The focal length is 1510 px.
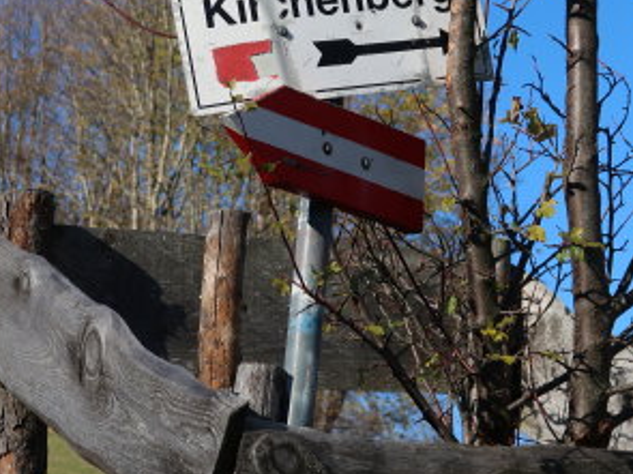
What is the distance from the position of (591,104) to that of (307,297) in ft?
2.85

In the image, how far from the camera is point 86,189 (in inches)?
1526

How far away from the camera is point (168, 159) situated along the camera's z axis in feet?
122

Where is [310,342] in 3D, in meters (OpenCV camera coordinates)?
(-0.02, 0.26, 3.68)

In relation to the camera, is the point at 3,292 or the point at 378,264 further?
the point at 3,292

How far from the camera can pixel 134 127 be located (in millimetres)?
37331

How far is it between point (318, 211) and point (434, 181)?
0.99 metres

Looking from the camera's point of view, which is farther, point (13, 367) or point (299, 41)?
point (13, 367)

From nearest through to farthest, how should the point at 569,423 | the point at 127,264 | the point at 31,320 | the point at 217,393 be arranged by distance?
1. the point at 217,393
2. the point at 569,423
3. the point at 31,320
4. the point at 127,264

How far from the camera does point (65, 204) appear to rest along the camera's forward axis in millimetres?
39154

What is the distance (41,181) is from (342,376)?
36.2 metres

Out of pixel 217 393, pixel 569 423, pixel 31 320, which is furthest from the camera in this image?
pixel 31 320

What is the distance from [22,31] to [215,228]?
39574 millimetres

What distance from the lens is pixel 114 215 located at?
125 feet

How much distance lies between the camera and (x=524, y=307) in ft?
12.3

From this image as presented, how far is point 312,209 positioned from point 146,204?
33.7 meters

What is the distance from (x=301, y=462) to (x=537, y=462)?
61 cm

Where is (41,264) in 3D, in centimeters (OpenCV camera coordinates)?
(-82, 8, 450)

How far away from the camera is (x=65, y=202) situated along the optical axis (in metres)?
39.2

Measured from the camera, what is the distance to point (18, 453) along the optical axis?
199 inches

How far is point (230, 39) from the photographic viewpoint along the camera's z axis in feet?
12.6

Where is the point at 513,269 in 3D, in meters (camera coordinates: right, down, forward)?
(0.47, 0.08, 3.68)

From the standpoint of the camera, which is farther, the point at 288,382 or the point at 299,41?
the point at 299,41
